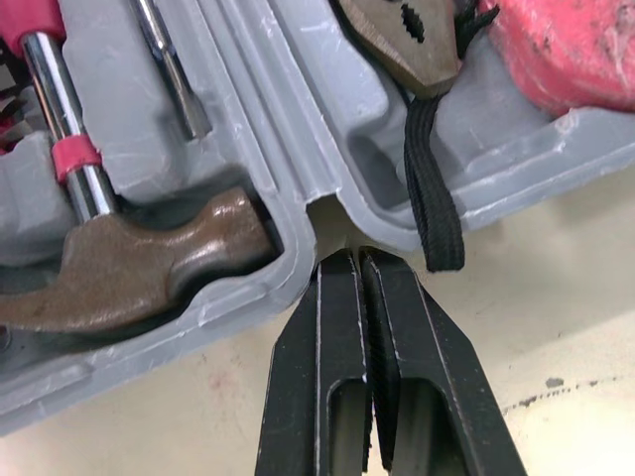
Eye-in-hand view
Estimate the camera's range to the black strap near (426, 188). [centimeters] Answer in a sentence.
From the lens, the black strap near (426, 188) is about 7.9 cm away.
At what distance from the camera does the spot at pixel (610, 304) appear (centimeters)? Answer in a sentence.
In camera coordinates, the spot at pixel (610, 304) has a depth of 9.1 cm.
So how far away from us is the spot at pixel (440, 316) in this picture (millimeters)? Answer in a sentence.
The range from the camera to the spot at pixel (440, 316) is 71 mm.
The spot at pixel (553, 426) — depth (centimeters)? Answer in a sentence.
The distance from the camera to the spot at pixel (553, 426) is 9.3 cm.
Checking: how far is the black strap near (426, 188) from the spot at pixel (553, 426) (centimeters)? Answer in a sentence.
The estimated distance from the spot at pixel (553, 426) to the black strap near (426, 188) is 6.8 cm.
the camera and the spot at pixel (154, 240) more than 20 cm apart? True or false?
False
